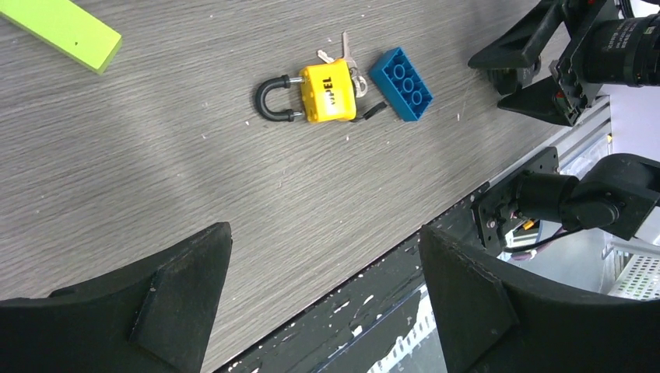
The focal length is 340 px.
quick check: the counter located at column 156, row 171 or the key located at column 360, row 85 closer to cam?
the counter

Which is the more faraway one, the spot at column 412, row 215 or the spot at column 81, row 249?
the spot at column 412, row 215

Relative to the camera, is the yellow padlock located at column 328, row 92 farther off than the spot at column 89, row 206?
yes

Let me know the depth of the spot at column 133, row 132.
approx. 9 inches

